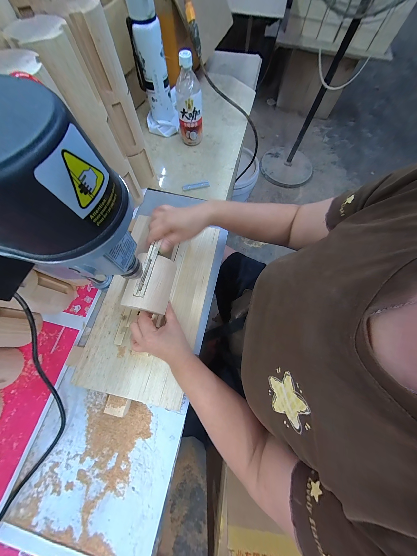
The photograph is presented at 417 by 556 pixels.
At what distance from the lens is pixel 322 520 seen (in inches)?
5.69

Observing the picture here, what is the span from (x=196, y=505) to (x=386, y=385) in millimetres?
1173

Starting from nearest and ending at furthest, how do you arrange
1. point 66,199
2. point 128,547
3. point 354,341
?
1. point 66,199
2. point 354,341
3. point 128,547

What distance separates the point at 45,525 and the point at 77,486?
65 millimetres

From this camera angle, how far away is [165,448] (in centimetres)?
32.5

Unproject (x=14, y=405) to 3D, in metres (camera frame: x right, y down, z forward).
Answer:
(-0.375, 0.247, 0.346)

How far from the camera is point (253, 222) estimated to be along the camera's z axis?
13.11 inches

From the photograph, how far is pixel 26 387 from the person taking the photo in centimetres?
35.5

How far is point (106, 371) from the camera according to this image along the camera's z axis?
0.34m

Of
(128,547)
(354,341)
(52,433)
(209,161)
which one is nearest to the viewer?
(354,341)

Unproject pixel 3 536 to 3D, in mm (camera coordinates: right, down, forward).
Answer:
(-327, 413, 284)

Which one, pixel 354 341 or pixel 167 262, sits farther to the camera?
pixel 167 262

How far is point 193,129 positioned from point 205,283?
1.526 ft

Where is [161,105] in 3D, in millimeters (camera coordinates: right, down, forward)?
(-146, -534, 553)

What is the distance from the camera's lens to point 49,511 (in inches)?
11.69

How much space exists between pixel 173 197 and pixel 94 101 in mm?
247

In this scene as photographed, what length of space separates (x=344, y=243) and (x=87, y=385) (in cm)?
46.2

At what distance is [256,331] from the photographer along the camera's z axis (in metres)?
0.24

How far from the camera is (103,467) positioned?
314 mm

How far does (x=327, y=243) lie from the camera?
20.9 centimetres

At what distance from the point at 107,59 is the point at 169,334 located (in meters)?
0.46

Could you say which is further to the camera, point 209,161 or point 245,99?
point 245,99

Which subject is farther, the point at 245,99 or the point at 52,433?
the point at 245,99
